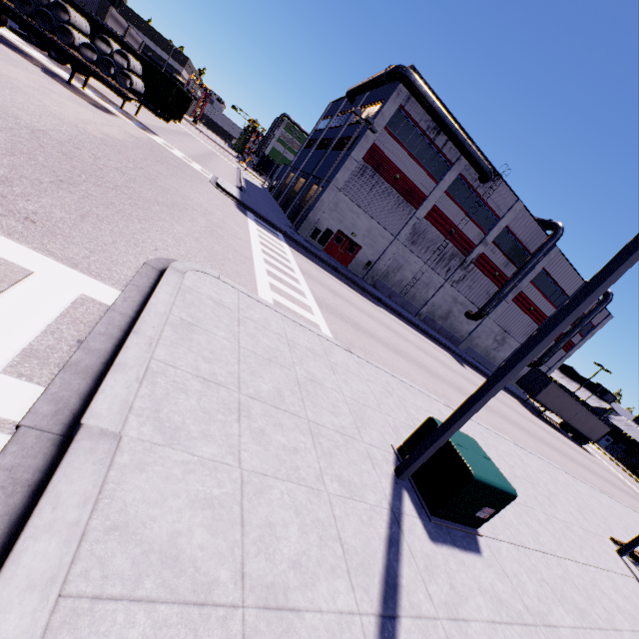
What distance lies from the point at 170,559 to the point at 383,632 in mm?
2178

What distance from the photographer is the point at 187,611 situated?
223cm

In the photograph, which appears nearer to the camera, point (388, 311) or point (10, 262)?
point (10, 262)

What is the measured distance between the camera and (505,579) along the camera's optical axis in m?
5.07

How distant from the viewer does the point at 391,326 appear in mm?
20391

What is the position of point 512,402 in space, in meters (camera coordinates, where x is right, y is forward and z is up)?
(17.94, 29.67, -7.74)

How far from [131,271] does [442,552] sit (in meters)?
6.89

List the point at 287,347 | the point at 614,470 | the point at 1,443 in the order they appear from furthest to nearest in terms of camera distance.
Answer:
the point at 614,470
the point at 287,347
the point at 1,443

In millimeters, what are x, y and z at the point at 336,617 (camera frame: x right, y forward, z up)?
(157, 2863, -2671)

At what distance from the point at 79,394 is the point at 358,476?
3746 millimetres

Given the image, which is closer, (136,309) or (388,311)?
(136,309)

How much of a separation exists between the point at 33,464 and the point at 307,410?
11.5ft

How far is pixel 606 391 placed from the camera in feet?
239

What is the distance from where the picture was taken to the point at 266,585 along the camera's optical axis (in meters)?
2.70

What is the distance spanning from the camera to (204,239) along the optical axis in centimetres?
1030

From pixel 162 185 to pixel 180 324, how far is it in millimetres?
9982

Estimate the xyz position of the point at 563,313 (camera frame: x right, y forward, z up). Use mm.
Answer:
(3468, 4539, 92)

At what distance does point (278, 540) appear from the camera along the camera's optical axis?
311 cm

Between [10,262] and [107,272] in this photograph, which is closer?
[10,262]

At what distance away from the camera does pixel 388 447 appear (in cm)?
614

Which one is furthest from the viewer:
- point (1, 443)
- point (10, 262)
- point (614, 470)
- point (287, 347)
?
point (614, 470)

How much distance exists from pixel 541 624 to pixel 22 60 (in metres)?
25.6

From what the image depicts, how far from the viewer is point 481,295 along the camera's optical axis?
35.6 meters
